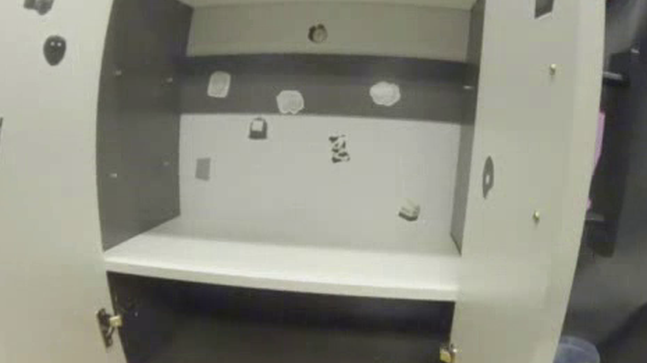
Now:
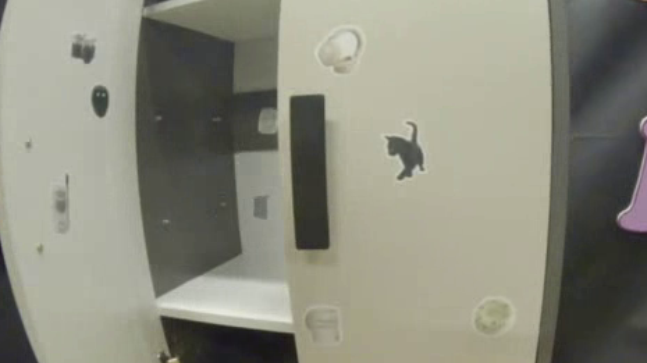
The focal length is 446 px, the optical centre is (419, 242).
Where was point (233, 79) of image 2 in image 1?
[187, 43]
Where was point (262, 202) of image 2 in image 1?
[205, 164]
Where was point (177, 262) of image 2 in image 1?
[123, 216]
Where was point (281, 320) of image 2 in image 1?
[243, 280]
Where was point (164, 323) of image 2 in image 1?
[110, 278]
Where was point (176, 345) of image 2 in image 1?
[119, 302]
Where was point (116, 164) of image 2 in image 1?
[70, 114]
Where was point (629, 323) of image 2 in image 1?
hidden
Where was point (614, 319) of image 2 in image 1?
hidden
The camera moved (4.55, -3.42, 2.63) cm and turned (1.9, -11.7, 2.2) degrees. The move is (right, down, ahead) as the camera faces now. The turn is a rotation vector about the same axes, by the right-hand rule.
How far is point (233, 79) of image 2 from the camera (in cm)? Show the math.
In image 1: (187, 43)
Lens distortion: too large to triangulate
Depth ≈ 68.4 cm
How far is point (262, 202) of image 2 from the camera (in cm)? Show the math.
In image 1: (205, 164)
Lens distortion: too large to triangulate
Depth ≈ 73.9 cm
